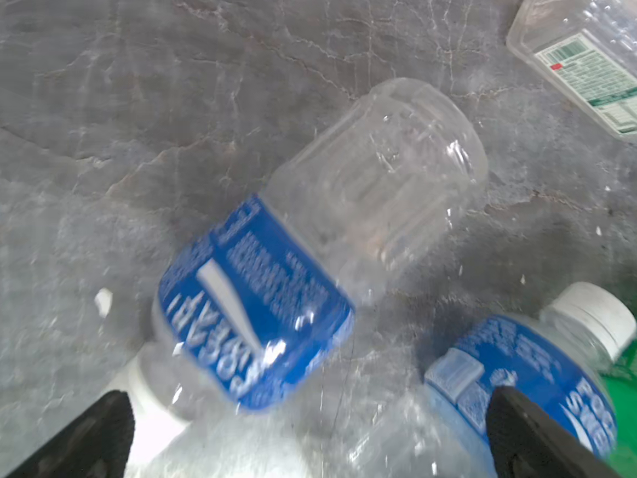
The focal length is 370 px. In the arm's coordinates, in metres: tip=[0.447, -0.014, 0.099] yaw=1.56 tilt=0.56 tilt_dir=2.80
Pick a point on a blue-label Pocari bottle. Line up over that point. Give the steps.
Blue-label Pocari bottle: at (252, 303)
Going straight down, the gripper lands at: (292, 375)
Gap right in the image ≈ -0.013 m
Gap up in the image ≈ 0.024 m
Image right, in the arm's axes = (cos(yaw), sin(yaw)) = (cos(1.56), sin(1.56)) = (0.011, 1.000)
Image up, in the arm's axes = (-sin(yaw), cos(yaw)) = (-1.000, 0.011)
Move = gap right × image right + gap up × image up = -0.013 × (0.011, 1.000) + 0.024 × (-1.000, 0.011) = (-0.024, -0.013) m
New position = tip + move = (0.447, -0.014) + (-0.024, -0.013) = (0.423, -0.027) m
Length of the move = √((-0.024)² + (-0.013)²) = 0.027 m
Lined up before the move (within 0.02 m)? 0.027 ≥ 0.02, so no
